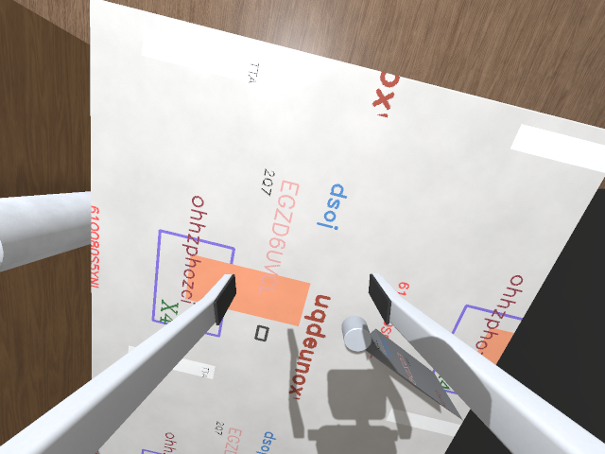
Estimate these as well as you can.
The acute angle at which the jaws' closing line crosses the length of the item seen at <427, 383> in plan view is 39°.
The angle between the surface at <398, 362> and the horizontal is 90°.
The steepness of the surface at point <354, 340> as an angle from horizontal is 0°.
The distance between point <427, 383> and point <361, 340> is 9 cm.
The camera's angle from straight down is 14°.
